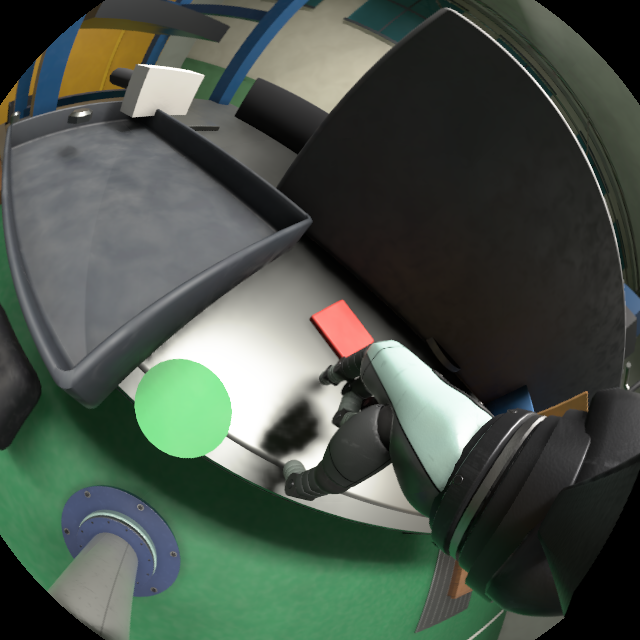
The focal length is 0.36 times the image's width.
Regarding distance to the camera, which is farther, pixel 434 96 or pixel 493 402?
pixel 493 402

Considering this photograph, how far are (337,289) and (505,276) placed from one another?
26.7 centimetres

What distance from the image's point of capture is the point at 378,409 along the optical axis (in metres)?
0.093

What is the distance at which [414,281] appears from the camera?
1.104 ft

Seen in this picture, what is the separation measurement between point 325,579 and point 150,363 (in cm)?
134.2

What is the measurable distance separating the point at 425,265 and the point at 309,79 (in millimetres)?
3844

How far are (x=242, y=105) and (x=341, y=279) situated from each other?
795 millimetres

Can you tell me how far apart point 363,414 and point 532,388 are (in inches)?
22.51

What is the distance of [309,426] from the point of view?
0.188 m

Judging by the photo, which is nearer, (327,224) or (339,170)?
(339,170)

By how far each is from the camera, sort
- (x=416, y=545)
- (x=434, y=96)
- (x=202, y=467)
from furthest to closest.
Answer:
1. (x=416, y=545)
2. (x=202, y=467)
3. (x=434, y=96)

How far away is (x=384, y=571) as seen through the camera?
2.482ft

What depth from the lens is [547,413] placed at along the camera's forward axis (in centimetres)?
19.1

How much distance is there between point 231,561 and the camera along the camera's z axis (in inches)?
20.41

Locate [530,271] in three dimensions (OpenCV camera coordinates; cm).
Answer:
(32.7, -7.5, 25.0)

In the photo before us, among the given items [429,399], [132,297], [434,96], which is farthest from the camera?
[434,96]

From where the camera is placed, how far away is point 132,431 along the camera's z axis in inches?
24.36

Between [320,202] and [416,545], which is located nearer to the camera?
[320,202]

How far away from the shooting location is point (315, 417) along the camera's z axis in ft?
0.643

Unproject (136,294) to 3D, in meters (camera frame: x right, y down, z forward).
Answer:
(-0.146, -0.020, 0.143)

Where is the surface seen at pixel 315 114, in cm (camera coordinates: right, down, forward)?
(-1.4, -64.9, 53.2)

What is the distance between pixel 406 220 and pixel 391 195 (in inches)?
1.59

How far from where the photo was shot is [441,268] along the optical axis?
308 millimetres
